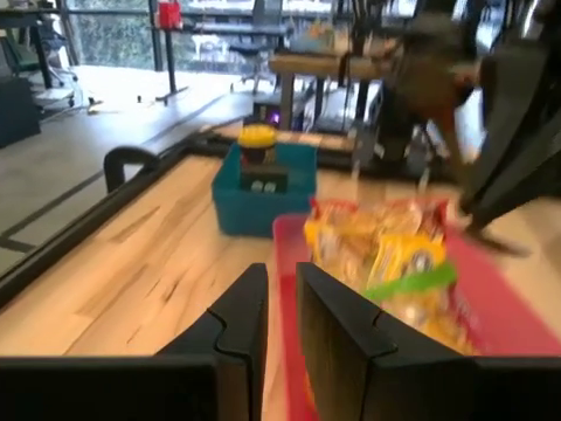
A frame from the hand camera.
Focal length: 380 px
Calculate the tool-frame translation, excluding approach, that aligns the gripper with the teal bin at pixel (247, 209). left by 0.6 in, down by 3.7 in
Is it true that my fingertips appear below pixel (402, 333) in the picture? no
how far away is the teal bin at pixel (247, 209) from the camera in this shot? approximately 17.8 in
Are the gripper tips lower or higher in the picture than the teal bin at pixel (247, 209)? lower
